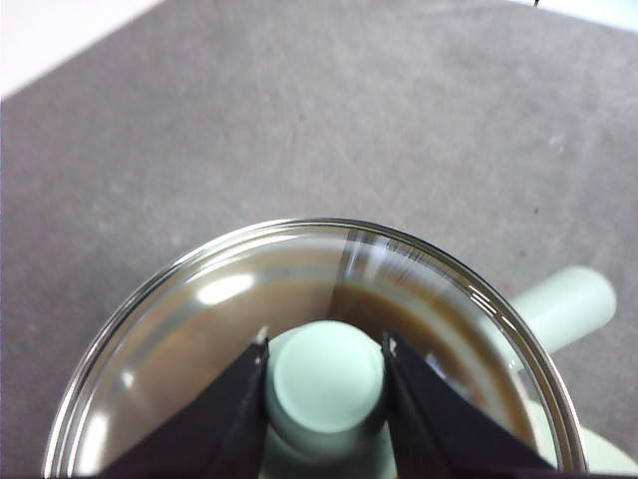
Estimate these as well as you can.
How far away does pixel (480, 458) sit from the point where this was shot? Roughly is fine. 68 millimeters
How far into the scene is pixel (267, 267), counting from the camera? Roughly is fine. 173 millimeters
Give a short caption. Gripper at a glass pot lid
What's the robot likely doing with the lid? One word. Lifting
what's the real distance pixel (43, 296) to the lid @ (299, 298)
Roughly is fine. 261 millimeters
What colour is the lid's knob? The knob is pale mint green.
Is pixel (284, 52) nearer the camera than the lid @ (299, 298), or is it the reverse? the lid @ (299, 298)
